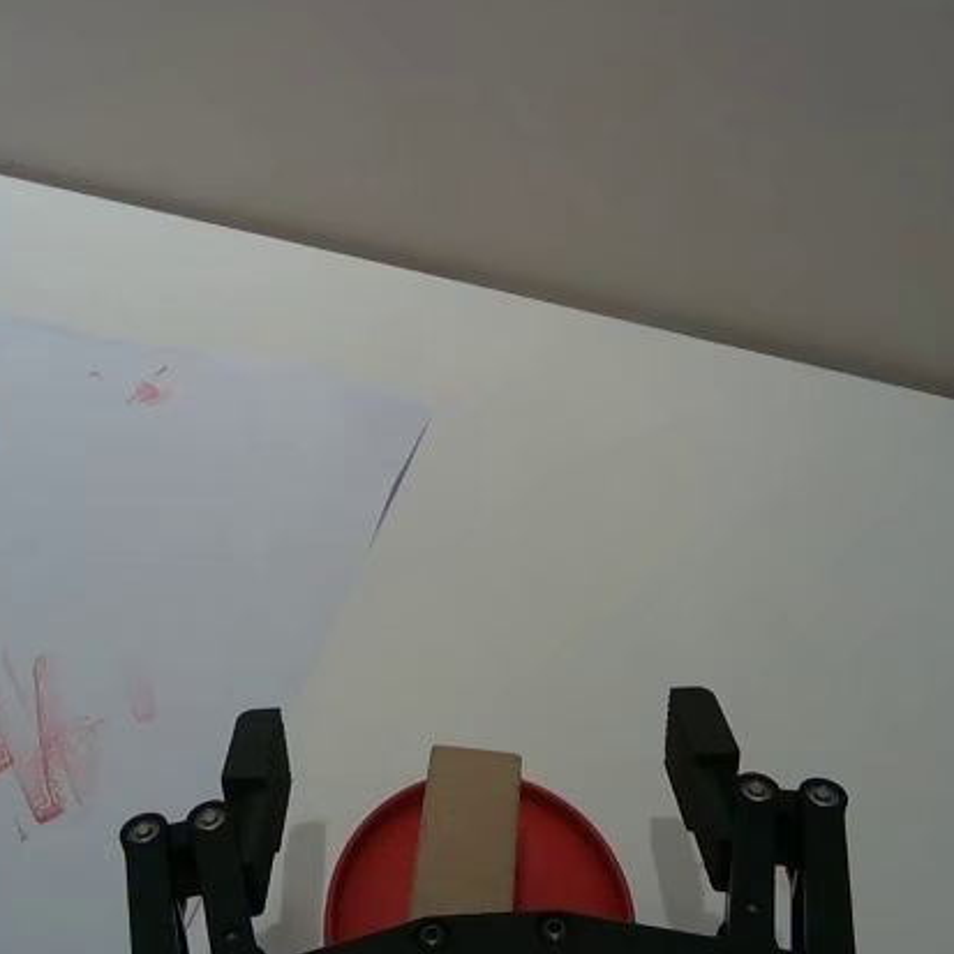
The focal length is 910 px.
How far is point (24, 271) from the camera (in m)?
0.355
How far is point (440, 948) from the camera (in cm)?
10.8
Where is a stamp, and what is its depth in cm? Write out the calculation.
Position in the image: (470, 830)
Edge pixels: (421, 831), (518, 837)
Apparent size = √((518 − 421)² + (837 − 831)²) = 97 px
Physical size ≈ 1.8 cm
Depth = focal length × physical size / apparent size = 910 × 1.8 / 97 = 16.9 cm
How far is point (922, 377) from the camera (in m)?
0.334
